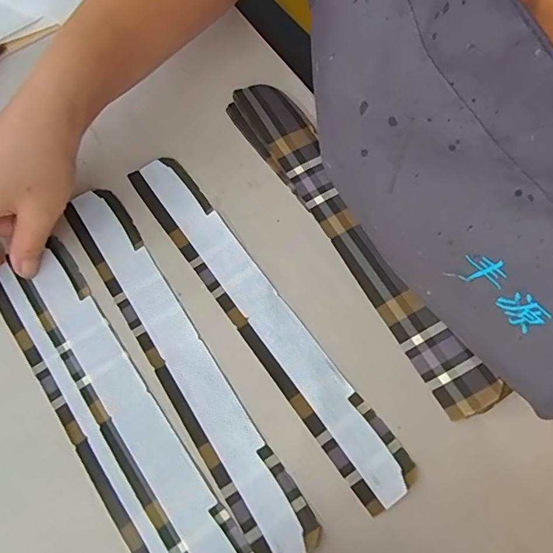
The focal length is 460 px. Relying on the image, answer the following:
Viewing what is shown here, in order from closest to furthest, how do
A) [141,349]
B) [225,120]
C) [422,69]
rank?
1. [422,69]
2. [141,349]
3. [225,120]

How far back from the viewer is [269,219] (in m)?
0.32

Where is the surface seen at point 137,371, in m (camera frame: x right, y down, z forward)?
(-0.087, 0.059, 0.291)

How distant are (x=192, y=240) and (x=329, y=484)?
0.566ft

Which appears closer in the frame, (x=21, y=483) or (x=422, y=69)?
(x=422, y=69)

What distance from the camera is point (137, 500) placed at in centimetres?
26.9

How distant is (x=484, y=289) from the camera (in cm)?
20.1

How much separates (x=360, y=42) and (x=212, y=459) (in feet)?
0.78

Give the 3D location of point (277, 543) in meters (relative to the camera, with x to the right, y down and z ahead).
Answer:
(0.000, 0.144, 0.261)

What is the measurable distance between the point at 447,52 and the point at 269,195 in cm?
17.7

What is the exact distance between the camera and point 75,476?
0.27 metres

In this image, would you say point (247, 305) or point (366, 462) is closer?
point (366, 462)

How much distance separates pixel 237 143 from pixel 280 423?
194 millimetres

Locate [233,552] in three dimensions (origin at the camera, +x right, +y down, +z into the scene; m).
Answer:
(-0.024, 0.150, 0.263)

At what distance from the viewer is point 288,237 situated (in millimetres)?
313

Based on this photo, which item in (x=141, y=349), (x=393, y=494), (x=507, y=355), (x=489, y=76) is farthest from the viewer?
(x=141, y=349)

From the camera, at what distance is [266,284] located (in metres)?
0.30

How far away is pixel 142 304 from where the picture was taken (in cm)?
30.3

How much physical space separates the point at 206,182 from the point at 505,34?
0.728 feet

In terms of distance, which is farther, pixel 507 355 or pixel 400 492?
pixel 400 492

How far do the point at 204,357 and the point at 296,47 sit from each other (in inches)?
18.65

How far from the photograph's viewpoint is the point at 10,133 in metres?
0.25

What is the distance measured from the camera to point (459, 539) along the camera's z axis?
265mm
